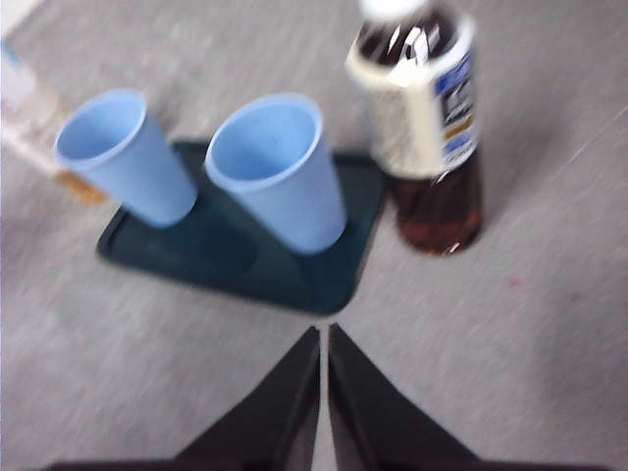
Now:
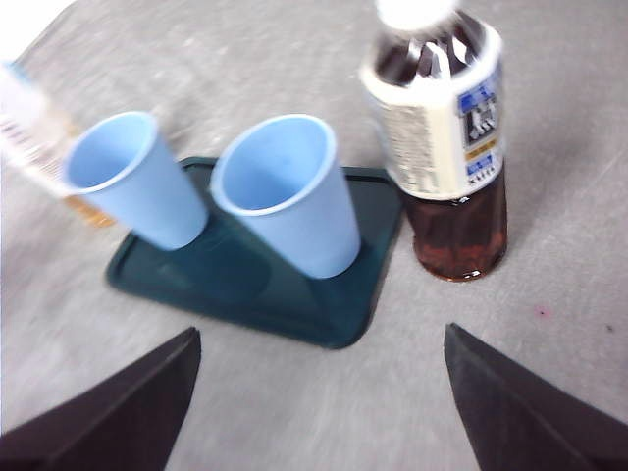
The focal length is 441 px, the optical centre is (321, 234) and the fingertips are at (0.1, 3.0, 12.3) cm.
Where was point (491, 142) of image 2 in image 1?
[466, 124]
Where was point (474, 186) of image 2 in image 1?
[450, 164]
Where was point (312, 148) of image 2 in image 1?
[300, 127]
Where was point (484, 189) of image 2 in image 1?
[460, 168]
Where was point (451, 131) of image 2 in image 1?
[430, 112]
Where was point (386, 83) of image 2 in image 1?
[369, 67]
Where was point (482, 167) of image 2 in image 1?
[457, 147]
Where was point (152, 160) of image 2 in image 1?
[143, 138]
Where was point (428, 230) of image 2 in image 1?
[409, 206]
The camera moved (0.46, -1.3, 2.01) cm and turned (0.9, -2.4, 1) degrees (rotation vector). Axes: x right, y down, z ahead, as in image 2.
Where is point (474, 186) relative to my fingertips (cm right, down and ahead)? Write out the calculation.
Match in image 1: (450, 164)
Lens distortion: small
With the camera's turn undone = (450, 164) rotated by (-0.9, 2.4, -1) degrees = (469, 168)
Shift in y = 168 - 186 = -18 px
Pixels from centre = 168 - 234 = -66 px
Depth = (focal length * move down - pixels from centre * move ahead) / shift = (441 * (-1.3) - (-66) * 2.01) / (-18) = (-573.3 - (-132.66)) / (-18) = -440.64 / (-18) = 24.5 cm
Right of the camera = (x - centre x) * depth / focal length = (474 - 321) * 24.5 / 441 = 8.5 cm
Down from the camera = (y - centre y) * depth / focal length = (186 - 234) * 24.5 / 441 = -2.7 cm
From the fingertips = (right, down, depth) - fingertips = (8.5, -2.7, 24.5) - (0.1, 3.0, 12.3) = (8.4, -5.7, 12.2) cm
Between the fingers? no
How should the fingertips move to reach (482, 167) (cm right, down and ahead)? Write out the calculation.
Match in image 1: (457, 147)
Lens distortion: small
With the camera's turn undone = (457, 147) rotated by (-0.9, 2.4, -1) degrees = (476, 150)
Shift in y = 150 - 167 = -17 px
Pixels from centre = 150 - 234 = -84 px
Depth = (focal length * move down - pixels from centre * move ahead) / shift = (441 * (-1.3) - (-84) * 2.01) / (-17) = (-573.3 - (-168.84)) / (-17) = -404.46 / (-17) = 23.8 cm
Right of the camera = (x - centre x) * depth / focal length = (482 - 321) * 23.8 / 441 = 8.7 cm
Down from the camera = (y - centre y) * depth / focal length = (167 - 234) * 23.8 / 441 = -3.6 cm
From the fingertips = (right, down, depth) - fingertips = (8.7, -3.6, 23.8) - (0.1, 3.0, 12.3) = (8.6, -6.6, 11.5) cm
Between the fingers? no
